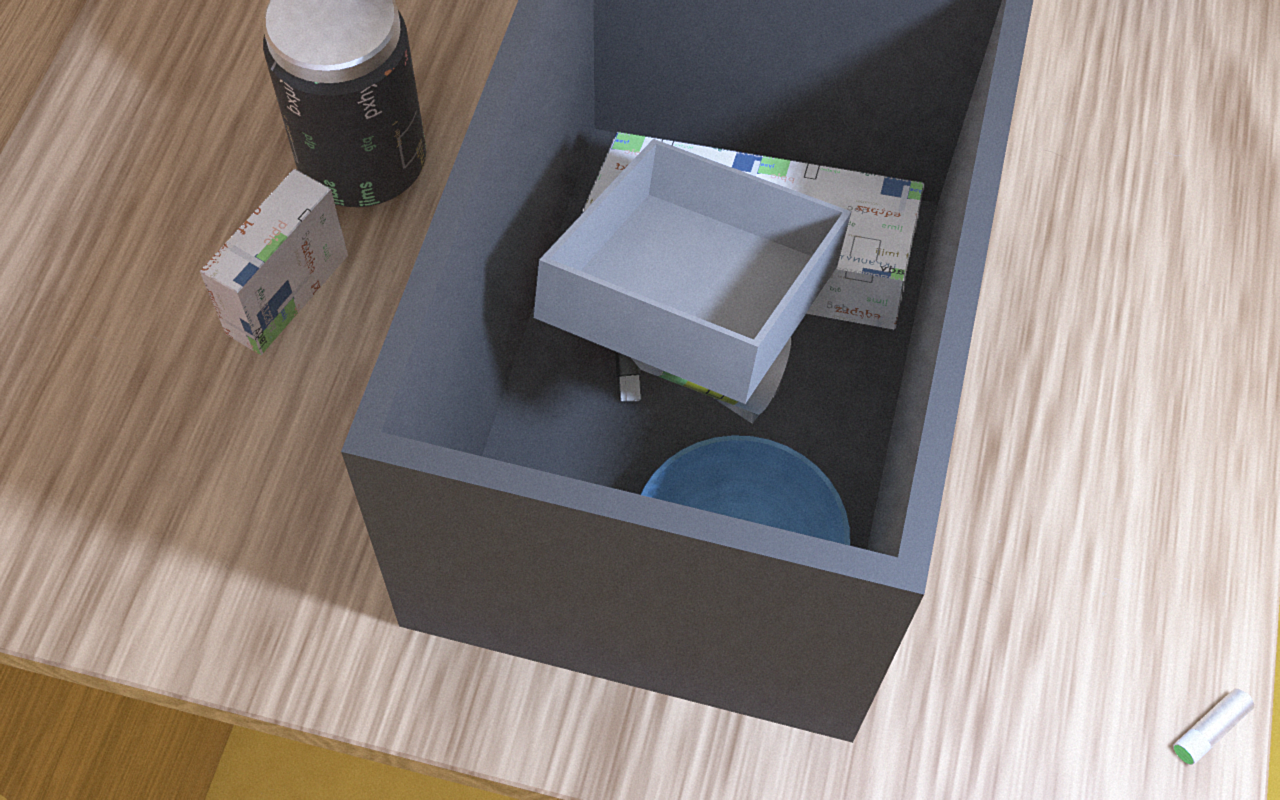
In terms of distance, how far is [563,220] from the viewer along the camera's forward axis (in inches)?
39.95

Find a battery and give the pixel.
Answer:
(1213, 726)

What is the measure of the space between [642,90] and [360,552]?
0.343 metres

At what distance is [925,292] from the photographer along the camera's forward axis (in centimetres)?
93.1

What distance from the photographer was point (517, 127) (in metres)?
0.822

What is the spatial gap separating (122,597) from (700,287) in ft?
1.218

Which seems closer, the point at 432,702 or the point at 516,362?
the point at 432,702

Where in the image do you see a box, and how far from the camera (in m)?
(275,261), 0.923 m

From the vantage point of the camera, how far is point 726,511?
2.999ft

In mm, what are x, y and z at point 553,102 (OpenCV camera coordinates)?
(-49, -170, 898)

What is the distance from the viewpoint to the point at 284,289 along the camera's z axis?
0.950 metres

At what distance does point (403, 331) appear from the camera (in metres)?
0.721

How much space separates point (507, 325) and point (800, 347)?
186mm

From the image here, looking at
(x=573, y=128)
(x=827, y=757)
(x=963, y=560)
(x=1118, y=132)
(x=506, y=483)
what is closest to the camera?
(x=506, y=483)

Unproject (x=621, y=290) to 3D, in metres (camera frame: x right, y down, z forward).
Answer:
(-0.009, -0.054, 0.775)

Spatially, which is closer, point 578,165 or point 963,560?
point 963,560

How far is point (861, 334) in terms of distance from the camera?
38.50 inches

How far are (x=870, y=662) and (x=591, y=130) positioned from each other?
445 millimetres

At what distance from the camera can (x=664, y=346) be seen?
0.782 m
